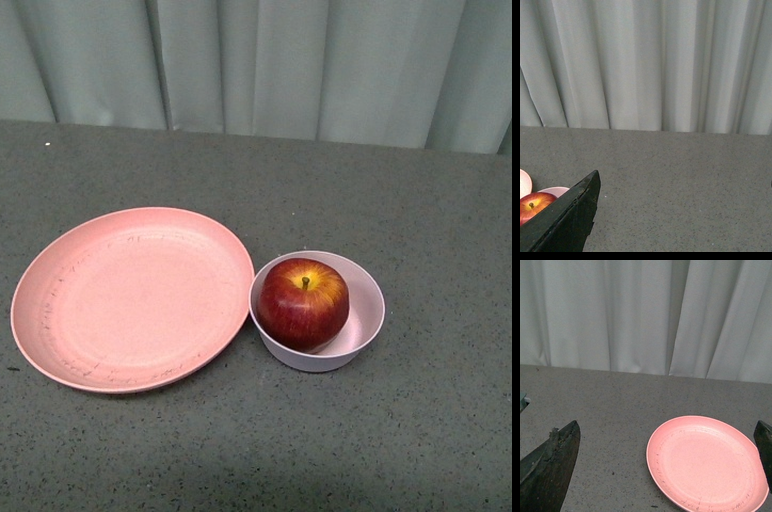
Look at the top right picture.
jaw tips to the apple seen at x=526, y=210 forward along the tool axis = 13.4 cm
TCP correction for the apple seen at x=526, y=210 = 22.0 cm to the left and 19.6 cm down
